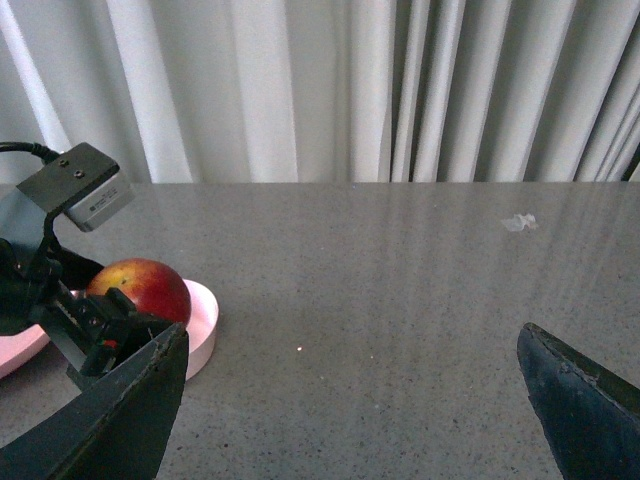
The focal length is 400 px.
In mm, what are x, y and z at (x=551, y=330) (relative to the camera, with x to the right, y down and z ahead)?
(245, 91, 419)

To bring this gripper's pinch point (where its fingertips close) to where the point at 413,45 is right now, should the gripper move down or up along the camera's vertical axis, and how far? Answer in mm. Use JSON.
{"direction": "up", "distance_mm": 319}

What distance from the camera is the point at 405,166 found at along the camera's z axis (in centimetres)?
71.6

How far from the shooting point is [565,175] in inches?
27.84

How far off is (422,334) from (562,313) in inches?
6.52

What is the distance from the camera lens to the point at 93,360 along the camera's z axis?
0.788 feet

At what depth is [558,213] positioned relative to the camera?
2.087 feet

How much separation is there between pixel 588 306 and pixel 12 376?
0.605 meters

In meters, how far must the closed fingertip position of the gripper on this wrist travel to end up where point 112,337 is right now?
0.204

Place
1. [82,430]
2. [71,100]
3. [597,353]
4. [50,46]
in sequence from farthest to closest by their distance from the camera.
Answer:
[71,100] → [50,46] → [597,353] → [82,430]

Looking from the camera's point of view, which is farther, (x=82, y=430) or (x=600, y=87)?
(x=600, y=87)

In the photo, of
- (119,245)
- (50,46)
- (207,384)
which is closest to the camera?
(207,384)

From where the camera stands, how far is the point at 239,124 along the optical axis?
696 mm

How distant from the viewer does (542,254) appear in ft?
1.766

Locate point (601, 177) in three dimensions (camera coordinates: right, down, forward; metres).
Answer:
(0.506, -0.121, 0.710)

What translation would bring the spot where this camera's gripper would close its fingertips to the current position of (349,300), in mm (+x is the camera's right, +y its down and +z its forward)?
(26, 42, 360)

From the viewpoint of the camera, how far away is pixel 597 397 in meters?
0.075

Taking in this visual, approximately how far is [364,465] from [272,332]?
0.537 feet

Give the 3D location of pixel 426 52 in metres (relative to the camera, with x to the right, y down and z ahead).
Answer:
(0.163, -0.297, 0.610)

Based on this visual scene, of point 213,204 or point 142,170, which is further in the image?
point 142,170

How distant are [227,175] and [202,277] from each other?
0.312 meters

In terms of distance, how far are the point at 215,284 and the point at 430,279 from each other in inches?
10.42

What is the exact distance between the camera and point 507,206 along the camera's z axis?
658 mm

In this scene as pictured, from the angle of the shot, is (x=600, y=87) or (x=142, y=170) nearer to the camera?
(x=600, y=87)

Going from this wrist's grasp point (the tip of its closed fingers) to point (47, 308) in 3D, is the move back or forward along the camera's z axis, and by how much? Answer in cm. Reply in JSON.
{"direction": "forward", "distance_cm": 13.8}

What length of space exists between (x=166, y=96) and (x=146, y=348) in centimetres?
65.2

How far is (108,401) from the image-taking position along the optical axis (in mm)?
70
